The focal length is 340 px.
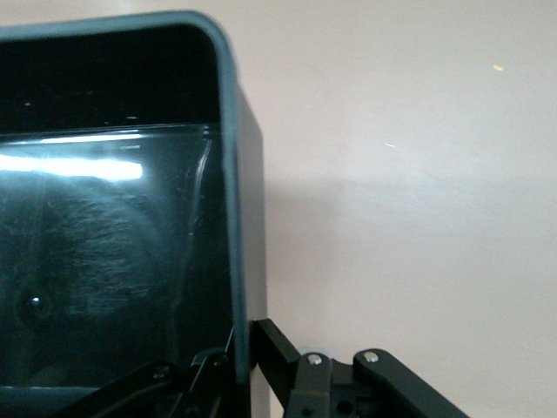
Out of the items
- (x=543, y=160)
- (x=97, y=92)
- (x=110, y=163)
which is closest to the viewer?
(x=97, y=92)

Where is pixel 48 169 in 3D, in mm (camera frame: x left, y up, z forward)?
(146, 26, 210)

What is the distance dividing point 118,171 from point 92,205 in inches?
1.10

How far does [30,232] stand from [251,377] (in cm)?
18.3

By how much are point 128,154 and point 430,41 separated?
0.367 metres

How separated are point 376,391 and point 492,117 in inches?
15.70

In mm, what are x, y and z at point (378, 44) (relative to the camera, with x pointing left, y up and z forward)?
(-116, 197, 399)

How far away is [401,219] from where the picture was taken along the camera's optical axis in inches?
16.15

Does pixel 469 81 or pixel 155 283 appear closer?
pixel 155 283

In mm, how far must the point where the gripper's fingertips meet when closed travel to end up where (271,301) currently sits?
279

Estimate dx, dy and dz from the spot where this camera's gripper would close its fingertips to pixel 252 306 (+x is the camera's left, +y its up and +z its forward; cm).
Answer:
(-0.1, 2.4, -4.0)

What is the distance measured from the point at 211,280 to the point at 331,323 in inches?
10.49

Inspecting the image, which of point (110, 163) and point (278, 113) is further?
point (278, 113)

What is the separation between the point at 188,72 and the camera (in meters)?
0.126

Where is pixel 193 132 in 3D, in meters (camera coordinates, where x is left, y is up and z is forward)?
(0.051, 0.046, 0.198)

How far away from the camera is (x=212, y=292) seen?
208 mm

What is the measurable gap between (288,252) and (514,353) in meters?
0.301

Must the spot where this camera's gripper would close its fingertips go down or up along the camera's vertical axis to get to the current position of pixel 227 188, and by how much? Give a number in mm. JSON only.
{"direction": "up", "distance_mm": 66}

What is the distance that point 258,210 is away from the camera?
0.151 m

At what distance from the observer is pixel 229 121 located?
0.320 ft

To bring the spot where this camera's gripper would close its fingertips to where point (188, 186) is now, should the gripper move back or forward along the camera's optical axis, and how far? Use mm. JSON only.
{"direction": "forward", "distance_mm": 38}

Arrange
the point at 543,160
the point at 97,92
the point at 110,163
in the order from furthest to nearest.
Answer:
the point at 543,160
the point at 110,163
the point at 97,92

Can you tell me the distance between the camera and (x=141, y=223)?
0.677 feet

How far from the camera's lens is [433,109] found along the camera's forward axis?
0.397 metres

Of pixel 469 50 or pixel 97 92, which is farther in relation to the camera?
pixel 469 50

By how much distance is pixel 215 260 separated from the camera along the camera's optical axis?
207 millimetres

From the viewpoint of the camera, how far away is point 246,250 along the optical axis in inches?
4.38
